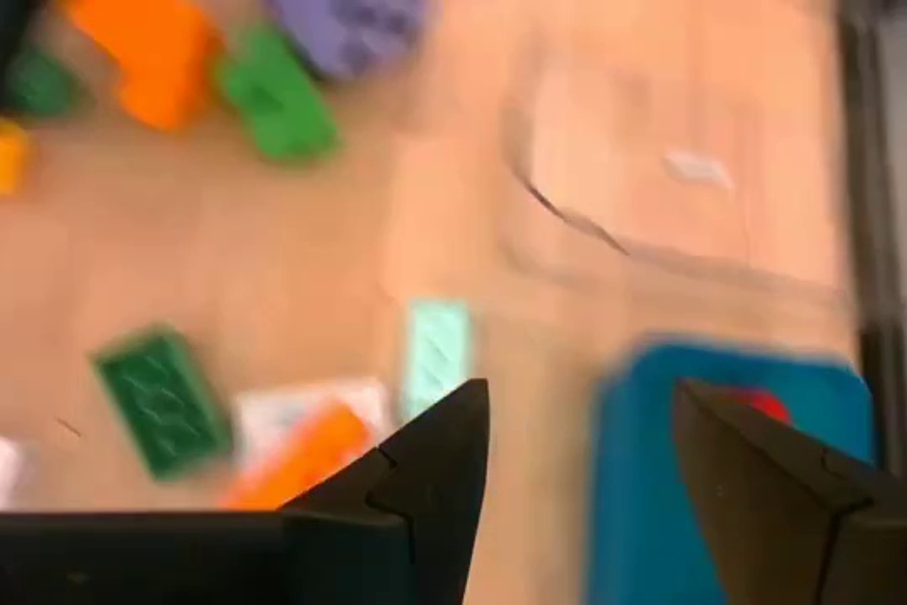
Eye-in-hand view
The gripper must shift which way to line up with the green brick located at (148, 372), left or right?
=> left
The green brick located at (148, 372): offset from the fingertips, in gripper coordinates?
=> 17.9 cm left, 5.6 cm down and 11.7 cm forward
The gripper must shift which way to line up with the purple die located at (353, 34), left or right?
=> left
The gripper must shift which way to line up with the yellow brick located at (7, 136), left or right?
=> left
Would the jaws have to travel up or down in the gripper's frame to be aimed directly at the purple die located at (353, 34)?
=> up
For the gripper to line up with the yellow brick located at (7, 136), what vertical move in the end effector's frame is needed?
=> 4.1 cm up
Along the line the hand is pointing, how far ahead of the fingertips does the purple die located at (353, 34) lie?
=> roughly 20.3 cm
